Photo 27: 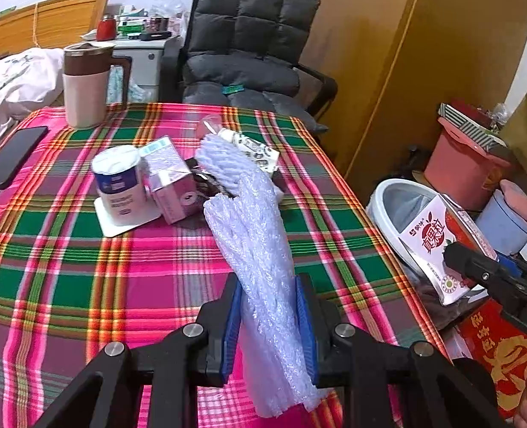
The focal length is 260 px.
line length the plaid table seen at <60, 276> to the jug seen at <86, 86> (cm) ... 29.0
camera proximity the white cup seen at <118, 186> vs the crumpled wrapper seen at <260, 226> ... crumpled wrapper
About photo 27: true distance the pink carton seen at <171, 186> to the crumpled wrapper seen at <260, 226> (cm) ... 12.1
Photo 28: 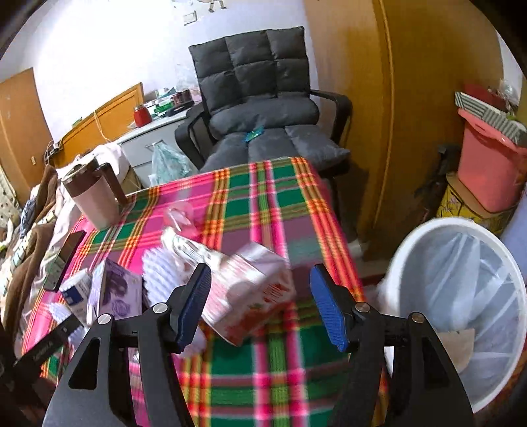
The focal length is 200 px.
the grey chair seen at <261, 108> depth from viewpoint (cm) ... 66.3
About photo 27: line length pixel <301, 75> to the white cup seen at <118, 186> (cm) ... 95.2
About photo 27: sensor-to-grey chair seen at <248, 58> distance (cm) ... 80.7
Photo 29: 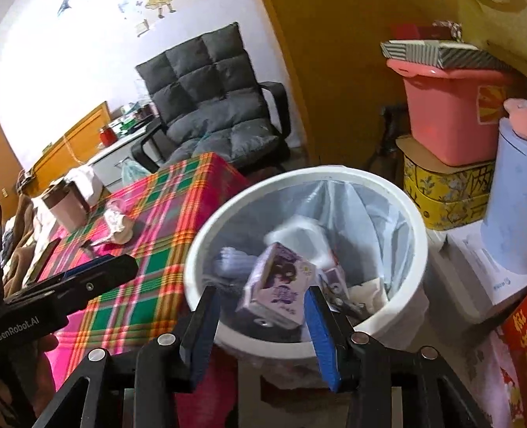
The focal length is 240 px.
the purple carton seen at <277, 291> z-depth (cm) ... 19.7
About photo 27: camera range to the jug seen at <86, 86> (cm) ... 29.3
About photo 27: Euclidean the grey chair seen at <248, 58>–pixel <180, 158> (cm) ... 76.6
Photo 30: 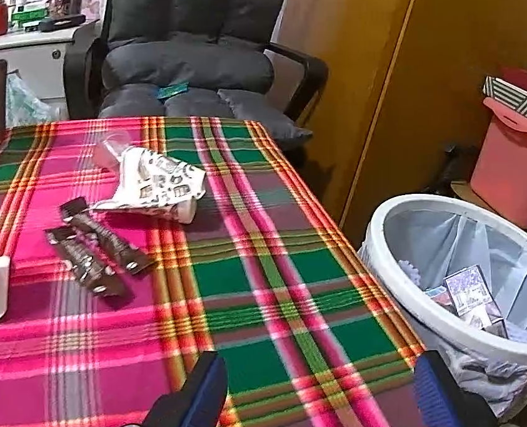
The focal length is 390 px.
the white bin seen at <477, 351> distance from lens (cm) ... 23.3
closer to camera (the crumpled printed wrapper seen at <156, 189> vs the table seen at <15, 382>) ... table
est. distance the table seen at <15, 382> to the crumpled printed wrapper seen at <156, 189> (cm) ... 19.5
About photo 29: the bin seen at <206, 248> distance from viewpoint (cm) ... 26.7
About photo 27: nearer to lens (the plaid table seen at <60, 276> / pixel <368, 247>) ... plaid table seen at <60, 276>
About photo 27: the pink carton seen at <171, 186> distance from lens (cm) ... 21.1
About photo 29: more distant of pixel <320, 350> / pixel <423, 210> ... pixel <423, 210>
